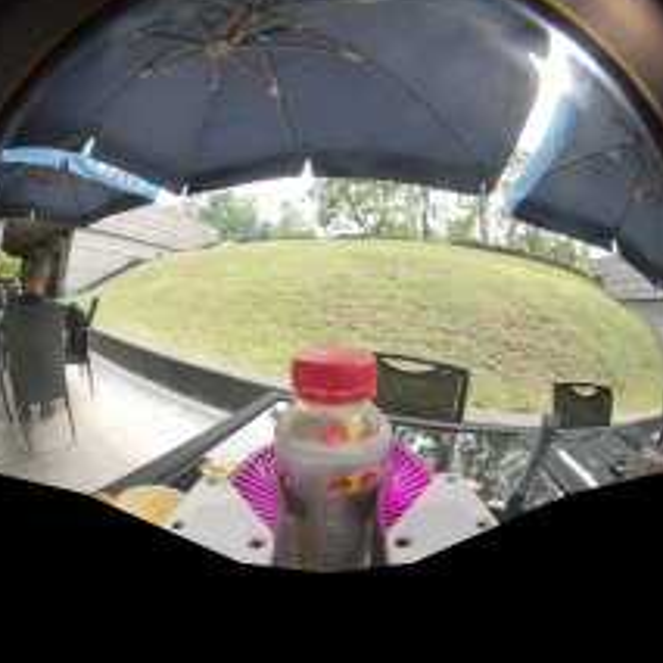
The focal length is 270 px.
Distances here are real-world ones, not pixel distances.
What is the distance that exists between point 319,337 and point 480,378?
1.98 meters

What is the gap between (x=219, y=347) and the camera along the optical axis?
3121mm

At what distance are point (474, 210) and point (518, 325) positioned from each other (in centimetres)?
256.3

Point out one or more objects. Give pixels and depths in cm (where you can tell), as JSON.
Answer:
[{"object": "red cap", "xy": [334, 375]}, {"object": "grassy bank", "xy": [353, 291], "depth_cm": 413.0}, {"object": "clear plastic bottle", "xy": [331, 462]}, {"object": "large parasol", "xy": [291, 73]}]

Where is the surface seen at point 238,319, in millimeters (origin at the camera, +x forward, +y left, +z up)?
(3621, 1291, 171)

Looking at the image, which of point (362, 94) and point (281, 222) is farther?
point (281, 222)

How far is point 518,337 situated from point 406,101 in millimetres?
3348

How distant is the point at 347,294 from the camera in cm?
406.2

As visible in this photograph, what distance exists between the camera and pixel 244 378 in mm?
2217

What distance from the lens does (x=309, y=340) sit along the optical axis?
3232 mm

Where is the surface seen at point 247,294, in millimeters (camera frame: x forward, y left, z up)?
(4158, 1331, 591)

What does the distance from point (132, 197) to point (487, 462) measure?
11.055 feet

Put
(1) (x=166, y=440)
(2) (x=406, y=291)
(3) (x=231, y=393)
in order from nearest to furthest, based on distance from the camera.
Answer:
(1) (x=166, y=440)
(3) (x=231, y=393)
(2) (x=406, y=291)

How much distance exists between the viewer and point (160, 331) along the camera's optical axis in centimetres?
334.2

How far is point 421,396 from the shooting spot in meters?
0.91

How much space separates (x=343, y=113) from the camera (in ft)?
4.13

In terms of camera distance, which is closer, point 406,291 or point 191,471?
point 191,471

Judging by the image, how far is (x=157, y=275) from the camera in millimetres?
5012
